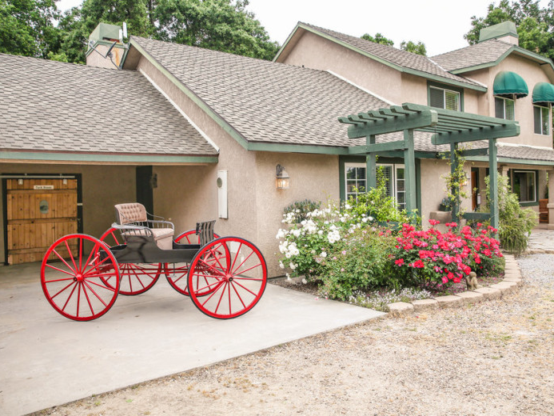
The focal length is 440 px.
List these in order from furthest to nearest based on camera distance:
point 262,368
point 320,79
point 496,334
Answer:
point 320,79, point 496,334, point 262,368

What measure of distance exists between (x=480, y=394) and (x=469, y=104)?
13116 mm

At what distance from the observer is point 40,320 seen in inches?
230

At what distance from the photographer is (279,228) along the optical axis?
325 inches

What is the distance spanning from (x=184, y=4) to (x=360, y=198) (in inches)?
919

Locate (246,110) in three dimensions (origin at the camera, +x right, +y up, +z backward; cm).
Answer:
(-62, 200, -909)

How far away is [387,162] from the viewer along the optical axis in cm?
1054

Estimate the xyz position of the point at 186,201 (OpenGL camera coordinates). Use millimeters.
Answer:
(-2059, 155, -10097)

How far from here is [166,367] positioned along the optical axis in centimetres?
419

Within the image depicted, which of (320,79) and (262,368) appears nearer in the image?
(262,368)

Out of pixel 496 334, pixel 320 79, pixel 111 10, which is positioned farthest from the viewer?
pixel 111 10

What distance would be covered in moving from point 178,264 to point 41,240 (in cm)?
353

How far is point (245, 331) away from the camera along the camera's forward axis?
5.23 meters

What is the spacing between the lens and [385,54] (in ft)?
45.1

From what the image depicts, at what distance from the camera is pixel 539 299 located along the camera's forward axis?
6.62m

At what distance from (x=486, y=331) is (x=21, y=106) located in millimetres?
8825

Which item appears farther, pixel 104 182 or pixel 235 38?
pixel 235 38

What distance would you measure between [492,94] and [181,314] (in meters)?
13.6

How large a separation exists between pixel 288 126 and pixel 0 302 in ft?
19.2

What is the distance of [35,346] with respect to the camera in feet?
15.9

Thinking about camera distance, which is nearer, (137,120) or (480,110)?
(137,120)

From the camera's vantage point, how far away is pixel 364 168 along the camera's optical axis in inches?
397

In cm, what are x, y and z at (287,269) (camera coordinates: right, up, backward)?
(20, -118, -849)
